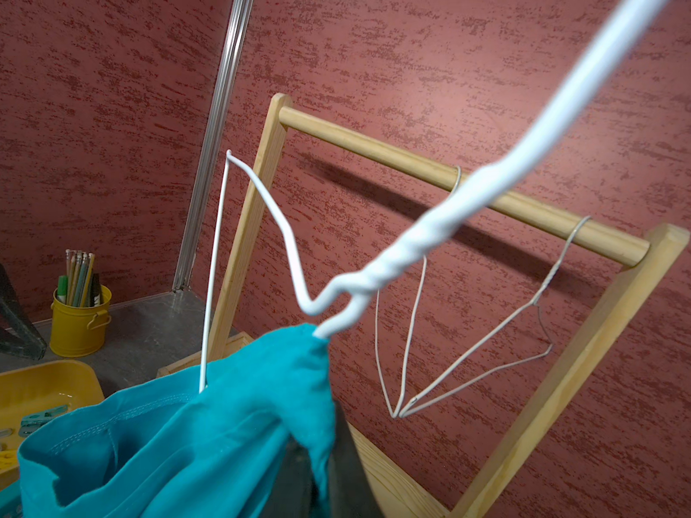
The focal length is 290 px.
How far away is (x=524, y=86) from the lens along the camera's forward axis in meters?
0.50

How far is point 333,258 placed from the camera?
684mm

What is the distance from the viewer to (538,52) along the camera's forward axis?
48.6 cm

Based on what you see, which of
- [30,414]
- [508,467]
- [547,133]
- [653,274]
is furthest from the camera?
[30,414]

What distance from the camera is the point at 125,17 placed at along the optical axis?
1.731ft

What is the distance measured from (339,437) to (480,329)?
0.56 metres

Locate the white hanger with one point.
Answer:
[399,251]

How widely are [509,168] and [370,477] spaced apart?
68.9 centimetres

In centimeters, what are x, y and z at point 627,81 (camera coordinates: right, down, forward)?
(39.7, -23.5, 45.3)

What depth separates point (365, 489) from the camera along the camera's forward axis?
65 millimetres

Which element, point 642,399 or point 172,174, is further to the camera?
point 172,174

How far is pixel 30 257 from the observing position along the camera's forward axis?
558 mm

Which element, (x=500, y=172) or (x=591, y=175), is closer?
(x=500, y=172)

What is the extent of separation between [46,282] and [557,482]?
1.10 m

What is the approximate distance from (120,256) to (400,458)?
0.84 metres

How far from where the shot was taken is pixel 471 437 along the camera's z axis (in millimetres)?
599

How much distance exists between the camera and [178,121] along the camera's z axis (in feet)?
2.31

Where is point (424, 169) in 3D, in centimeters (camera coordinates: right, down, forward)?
(10.4, -11.2, 40.1)
